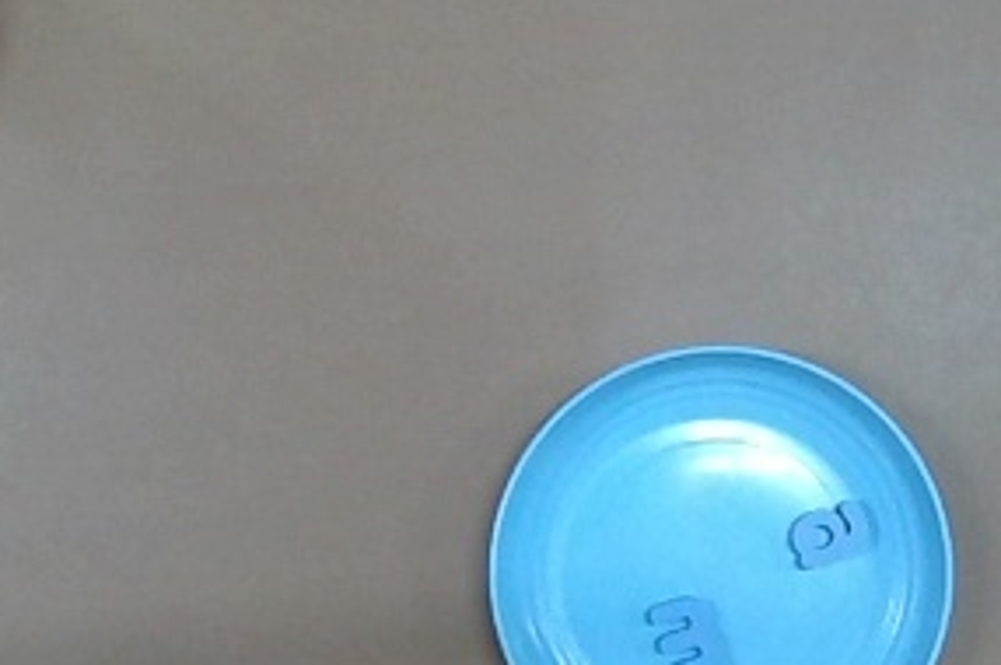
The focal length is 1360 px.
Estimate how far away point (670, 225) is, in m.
0.594
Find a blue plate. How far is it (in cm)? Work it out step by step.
Location: (722, 547)
Edges: (491, 574), (950, 574)
Apparent size = 950 − 491 = 459 px
Actual size ≈ 19.6 cm
Distance from the camera = focal length × actual size ÷ apparent size = 1360 × 19.6 ÷ 459 = 58.1 cm
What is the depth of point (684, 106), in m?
0.590
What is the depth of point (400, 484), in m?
0.616
